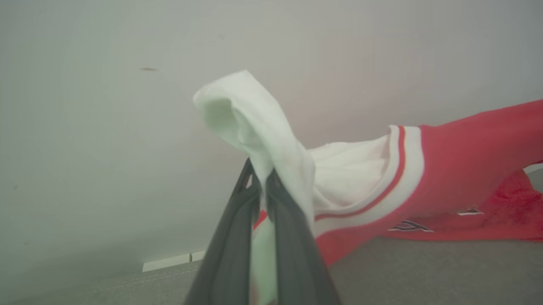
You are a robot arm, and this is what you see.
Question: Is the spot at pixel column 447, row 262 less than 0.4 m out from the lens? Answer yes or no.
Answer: Yes

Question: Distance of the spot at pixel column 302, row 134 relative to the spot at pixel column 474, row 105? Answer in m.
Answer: Roughly 0.267 m

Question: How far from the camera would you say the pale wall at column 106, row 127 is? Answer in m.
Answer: Roughly 0.256 m

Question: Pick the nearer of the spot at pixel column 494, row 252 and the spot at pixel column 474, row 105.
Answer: The spot at pixel column 494, row 252

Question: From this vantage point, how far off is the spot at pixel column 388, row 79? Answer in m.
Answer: Roughly 0.260 m

